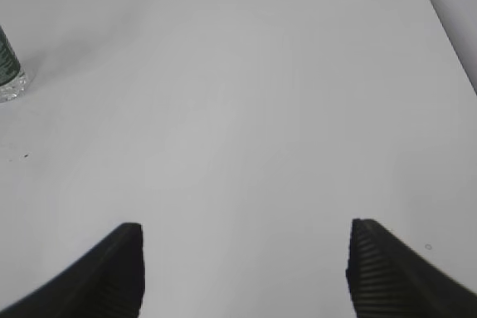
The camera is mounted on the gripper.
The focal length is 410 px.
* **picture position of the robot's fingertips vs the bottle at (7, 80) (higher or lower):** Lower
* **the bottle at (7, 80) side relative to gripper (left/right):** Left
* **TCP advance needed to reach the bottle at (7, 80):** 35.3 cm
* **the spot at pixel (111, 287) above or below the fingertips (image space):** Below
